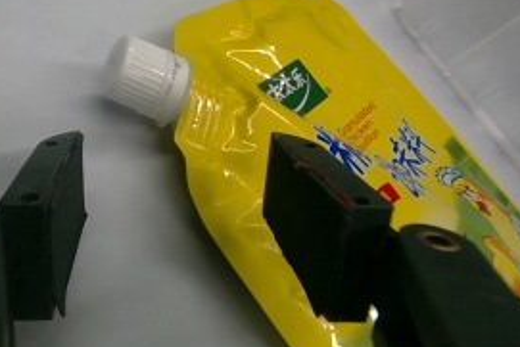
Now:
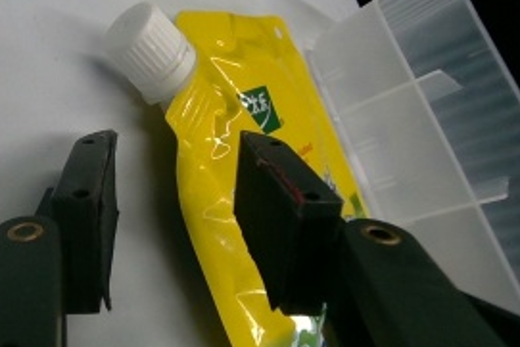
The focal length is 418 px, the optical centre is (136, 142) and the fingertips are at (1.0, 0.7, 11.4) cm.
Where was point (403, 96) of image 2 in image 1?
out of view
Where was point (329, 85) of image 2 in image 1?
[428, 39]
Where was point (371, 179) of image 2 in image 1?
[506, 132]
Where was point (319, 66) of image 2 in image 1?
[411, 21]
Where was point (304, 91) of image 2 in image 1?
[354, 46]
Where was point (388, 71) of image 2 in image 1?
[499, 4]
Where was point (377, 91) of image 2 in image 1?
[490, 29]
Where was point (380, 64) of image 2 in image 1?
out of view
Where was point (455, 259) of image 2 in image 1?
out of view
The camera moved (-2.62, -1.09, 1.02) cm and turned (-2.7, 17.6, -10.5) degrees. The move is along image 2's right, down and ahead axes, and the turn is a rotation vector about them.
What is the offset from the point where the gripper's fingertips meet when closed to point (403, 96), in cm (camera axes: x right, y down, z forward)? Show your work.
Match in image 1: out of view, so can't triangulate
Depth ≈ 24.4 cm
Right of the camera ≈ 15.8 cm
Down from the camera ≈ -2.7 cm
Offset = (right, down, depth) - fingertips = (15.8, -2.7, 24.4) - (1.0, 0.7, 11.4) = (14.8, -3.4, 13.0) cm
Would the fingertips close on that exact spot? no
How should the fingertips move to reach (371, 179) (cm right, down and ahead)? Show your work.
Match in image 1: (506, 132)
Lens distortion: small
Without the rotation = (506, 132) rotated by (2.7, -17.6, 10.5) degrees = (320, 161)
Shift in x = 320 - 371 = -51 px
Pixels from centre = 320 - 136 = 184 px
Depth = (focal length × move right - pixels from centre × move ahead) / shift = (418 × (-2.62) - 184 × 1.02) / (-51) = (-1095.16 - 187.68) / (-51) = -1282.84 / (-51) = 25.2 cm
Right of the camera = (x - centre x) × depth / focal length = (371 - 136) × 25.2 / 418 = 14.2 cm
Down from the camera = (y - centre y) × depth / focal length = (179 - 142) × 25.2 / 418 = 2.2 cm
Offset = (right, down, depth) - fingertips = (14.2, 2.2, 25.2) - (1.0, 0.7, 11.4) = (13.2, 1.5, 13.8) cm
Would the fingertips close on that exact spot? no
